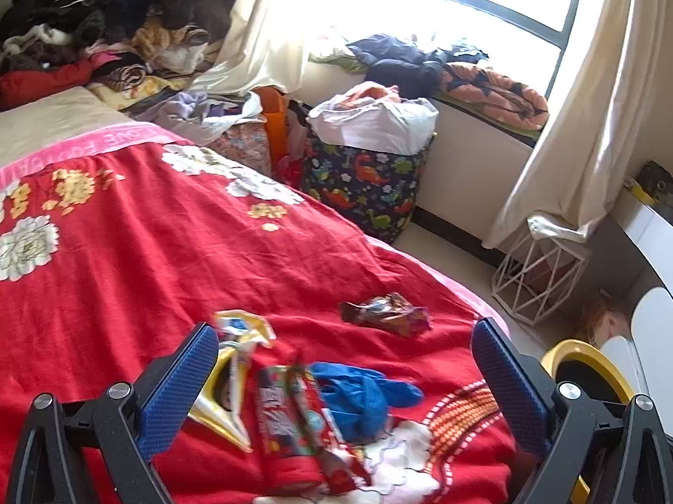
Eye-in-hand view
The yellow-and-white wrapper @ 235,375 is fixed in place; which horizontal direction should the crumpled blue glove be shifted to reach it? left
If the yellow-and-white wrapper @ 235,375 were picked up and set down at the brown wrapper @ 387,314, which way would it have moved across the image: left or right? right
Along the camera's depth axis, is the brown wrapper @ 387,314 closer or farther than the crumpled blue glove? farther
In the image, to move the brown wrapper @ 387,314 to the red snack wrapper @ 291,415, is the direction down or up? down
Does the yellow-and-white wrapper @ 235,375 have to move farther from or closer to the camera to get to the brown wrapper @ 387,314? farther
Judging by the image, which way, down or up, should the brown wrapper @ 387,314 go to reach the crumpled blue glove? down
